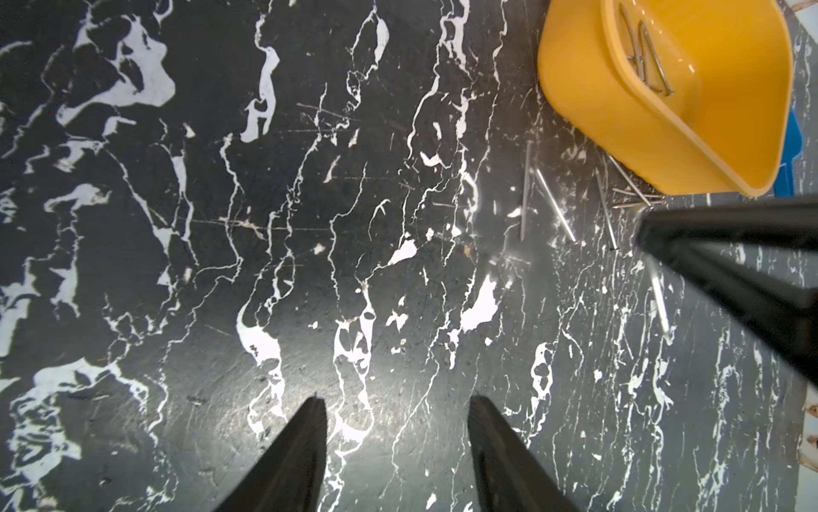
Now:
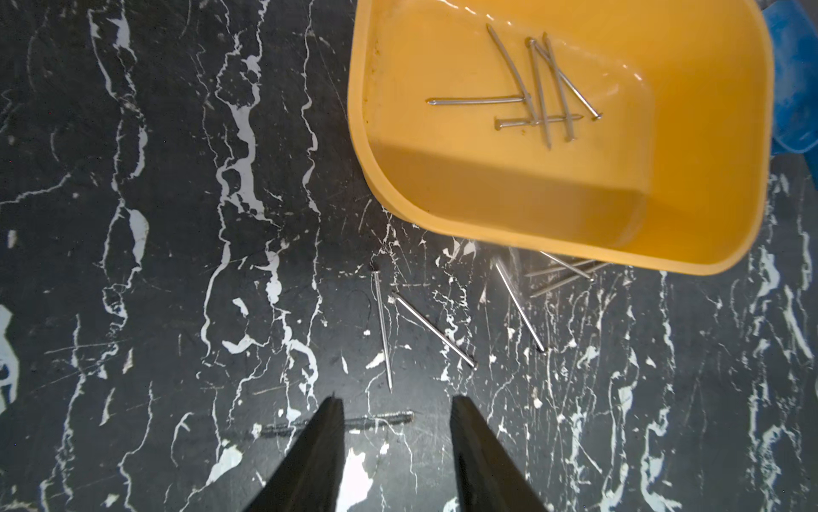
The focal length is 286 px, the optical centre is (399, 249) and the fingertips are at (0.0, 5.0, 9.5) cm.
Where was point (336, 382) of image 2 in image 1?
[487, 218]
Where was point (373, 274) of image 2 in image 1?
[525, 145]
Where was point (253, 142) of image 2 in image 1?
[468, 8]
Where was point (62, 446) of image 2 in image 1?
[292, 188]
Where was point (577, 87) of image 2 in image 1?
[661, 66]
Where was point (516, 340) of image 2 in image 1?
[599, 236]
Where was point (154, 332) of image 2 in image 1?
[376, 123]
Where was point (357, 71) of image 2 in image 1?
out of view
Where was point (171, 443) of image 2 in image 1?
[371, 219]
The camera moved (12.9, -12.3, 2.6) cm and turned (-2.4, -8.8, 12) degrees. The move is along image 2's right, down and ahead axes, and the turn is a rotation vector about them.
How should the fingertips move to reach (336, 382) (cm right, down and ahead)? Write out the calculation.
Same point in image 1: (487, 218)
Lens distortion: small
With the camera's turn undone = (487, 218) rotated by (2.4, 8.8, -12) degrees = (528, 180)
Shift in y = 180 - 382 = -202 px
Pixels from centre = 180 - 249 = -69 px
Depth = (focal length * move down - pixels from centre * move ahead) / shift = (286 * (-12.3) - (-69) * 2.6) / (-202) = (-3517.8 - (-179.4)) / (-202) = -3338.4 / (-202) = 16.5 cm
Right of the camera: about -3.6 cm
Down from the camera: about 7.2 cm
From the fingertips = (right, down, depth) - fingertips = (-3.6, 7.2, 16.5) - (0.0, 5.0, 9.5) = (-3.6, 2.2, 7.0) cm
Between the fingers? no
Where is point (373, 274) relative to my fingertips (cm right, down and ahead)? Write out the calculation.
Same point in image 1: (525, 145)
Lens distortion: small
With the camera's turn undone = (525, 145) rotated by (2.4, 8.8, -12) degrees = (555, 91)
Shift in y = 91 - 274 = -183 px
Pixels from centre = 91 - 249 = -158 px
Depth = (focal length * move down - pixels from centre * move ahead) / shift = (286 * (-12.3) - (-158) * 2.6) / (-183) = (-3517.8 - (-410.8)) / (-183) = -3107 / (-183) = 17.0 cm
Right of the camera = (x - centre x) * depth / focal length = (373 - 399) * 17.0 / 286 = -1.5 cm
Down from the camera = (y - centre y) * depth / focal length = (274 - 249) * 17.0 / 286 = 1.5 cm
From the fingertips = (right, down, depth) - fingertips = (-1.5, 1.5, 17.0) - (0.0, 5.0, 9.5) = (-1.5, -3.5, 7.5) cm
Between the fingers? no
